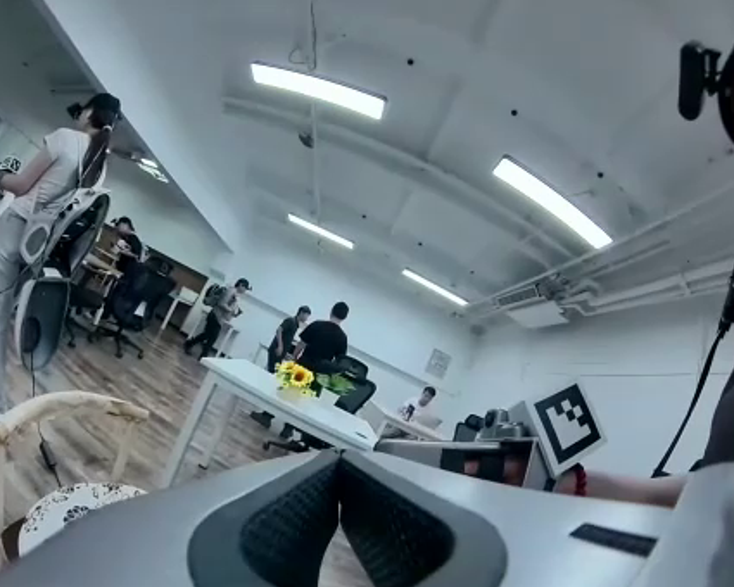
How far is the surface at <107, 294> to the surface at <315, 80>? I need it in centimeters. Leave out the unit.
315.3
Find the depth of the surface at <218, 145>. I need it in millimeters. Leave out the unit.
3528
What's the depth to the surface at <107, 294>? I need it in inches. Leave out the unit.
88.0
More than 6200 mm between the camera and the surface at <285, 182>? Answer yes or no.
No.
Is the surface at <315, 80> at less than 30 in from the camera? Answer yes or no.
No.
